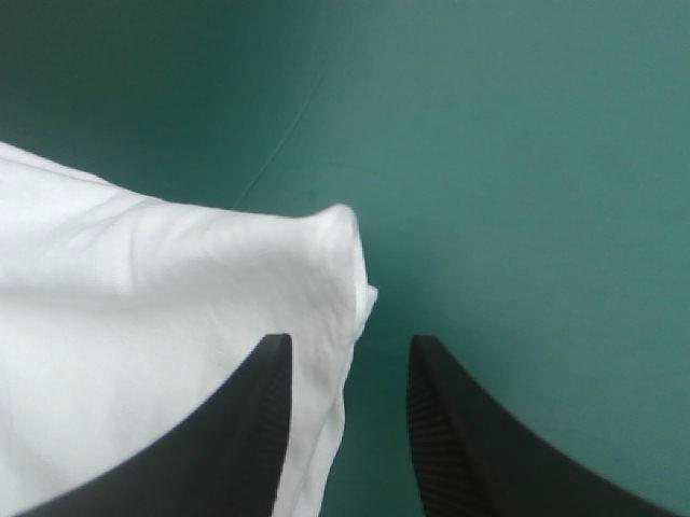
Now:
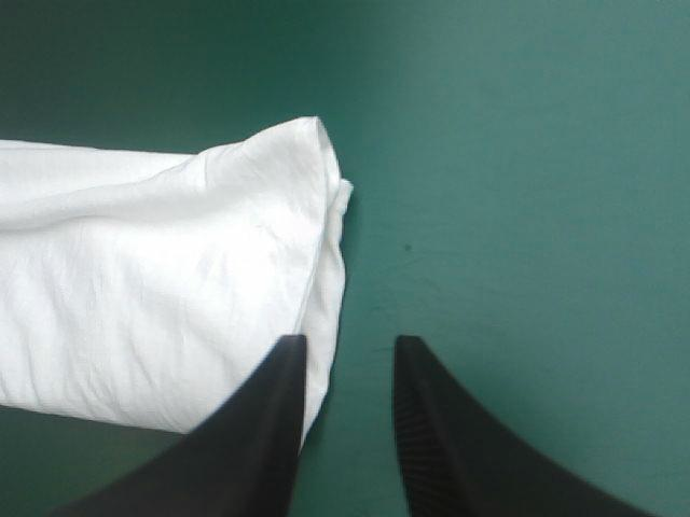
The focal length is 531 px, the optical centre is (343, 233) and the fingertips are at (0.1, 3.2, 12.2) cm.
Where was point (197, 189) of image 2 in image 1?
[116, 287]
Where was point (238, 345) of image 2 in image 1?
out of view
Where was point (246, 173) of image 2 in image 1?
[209, 283]
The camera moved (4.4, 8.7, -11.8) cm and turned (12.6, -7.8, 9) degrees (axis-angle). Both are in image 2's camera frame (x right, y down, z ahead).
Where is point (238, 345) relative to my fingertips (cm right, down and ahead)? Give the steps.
Match in image 1: out of view, so can't triangulate
Depth by eye ≈ 27.7 cm
Right of the camera = (x - centre x) * depth / focal length = (238 - 343) * 27.7 / 531 = -5.5 cm
Down from the camera = (y - centre y) * depth / focal length = (345 - 233) * 27.7 / 531 = 5.8 cm
Offset = (right, down, depth) - fingertips = (-5.5, 5.8, 27.7) - (0.1, 3.2, 12.2) = (-5.6, 2.6, 15.5) cm
Between the fingers? no
